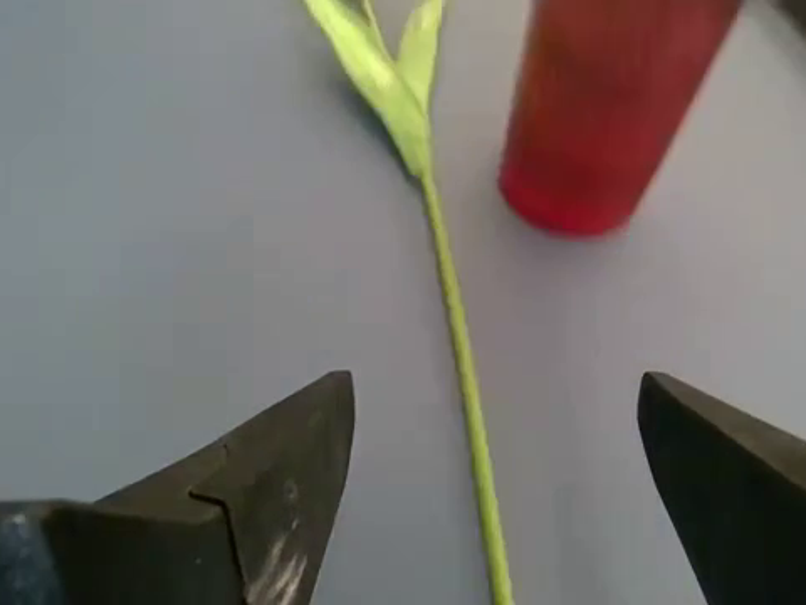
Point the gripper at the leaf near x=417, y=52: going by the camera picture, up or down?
Up from the camera's view.
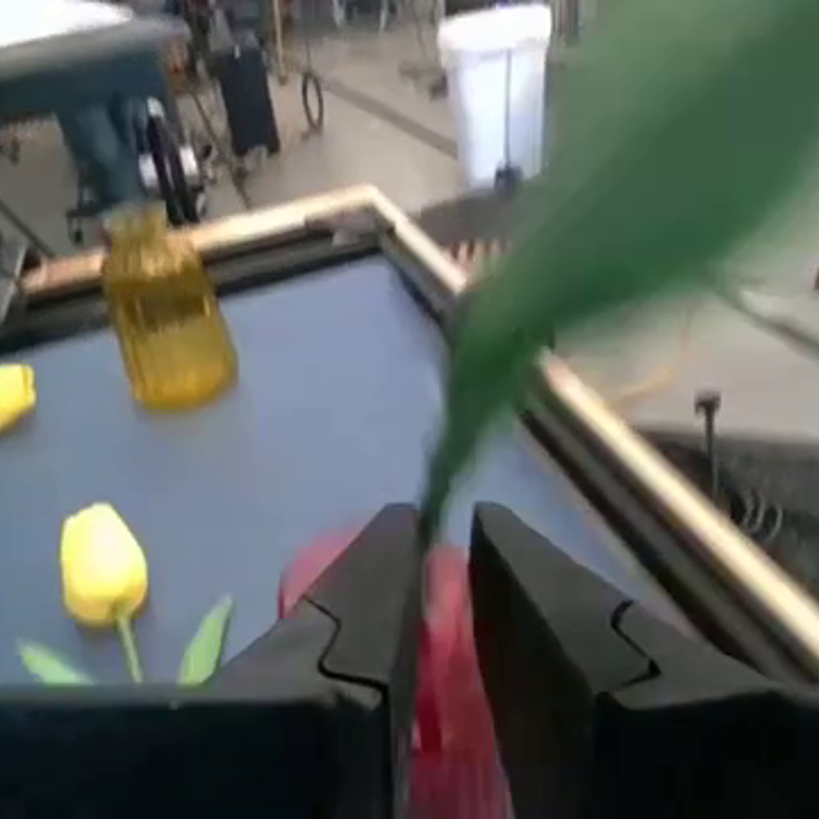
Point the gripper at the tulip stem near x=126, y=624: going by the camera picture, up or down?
Down from the camera's view.
